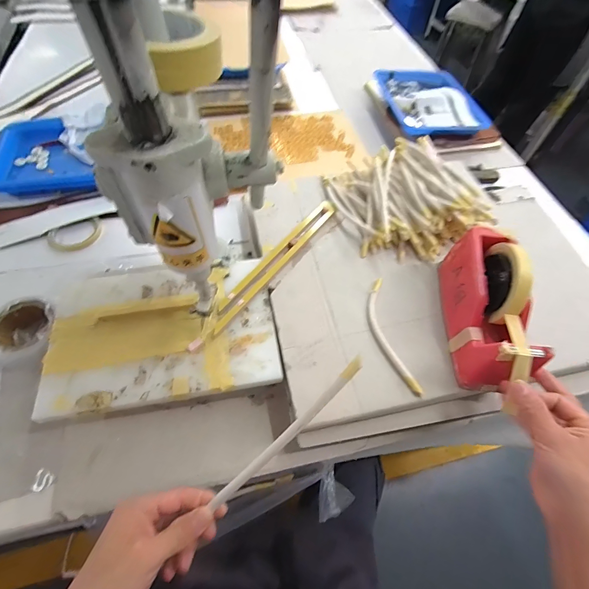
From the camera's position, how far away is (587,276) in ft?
1.816

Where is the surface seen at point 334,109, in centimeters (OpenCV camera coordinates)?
(10.5, -48.0, 85.4)

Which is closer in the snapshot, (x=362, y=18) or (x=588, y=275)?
(x=588, y=275)

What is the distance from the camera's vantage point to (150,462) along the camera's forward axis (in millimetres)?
424

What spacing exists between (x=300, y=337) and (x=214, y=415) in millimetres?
163

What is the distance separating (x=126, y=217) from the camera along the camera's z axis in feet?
0.977

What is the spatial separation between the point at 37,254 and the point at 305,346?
0.495 m

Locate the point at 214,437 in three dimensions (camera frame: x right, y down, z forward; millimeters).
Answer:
(-110, 196, 450)

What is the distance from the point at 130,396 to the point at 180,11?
1.331 feet

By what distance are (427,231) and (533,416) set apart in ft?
0.961

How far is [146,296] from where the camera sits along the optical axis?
1.571ft

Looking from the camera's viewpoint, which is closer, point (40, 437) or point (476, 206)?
point (40, 437)

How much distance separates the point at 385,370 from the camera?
429mm

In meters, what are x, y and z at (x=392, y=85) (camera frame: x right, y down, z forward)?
(0.247, -0.524, 0.828)

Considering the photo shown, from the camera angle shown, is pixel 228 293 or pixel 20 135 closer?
pixel 228 293

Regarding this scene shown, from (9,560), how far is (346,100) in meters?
1.507

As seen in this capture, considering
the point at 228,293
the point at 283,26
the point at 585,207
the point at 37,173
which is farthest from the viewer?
the point at 585,207

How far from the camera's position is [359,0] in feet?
3.864

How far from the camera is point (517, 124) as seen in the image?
63.20 inches

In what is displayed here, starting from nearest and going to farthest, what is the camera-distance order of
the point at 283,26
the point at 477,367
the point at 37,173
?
1. the point at 477,367
2. the point at 37,173
3. the point at 283,26

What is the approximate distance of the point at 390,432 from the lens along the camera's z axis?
1.453 ft

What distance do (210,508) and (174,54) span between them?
1.271 feet

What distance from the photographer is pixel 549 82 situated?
1.413 meters
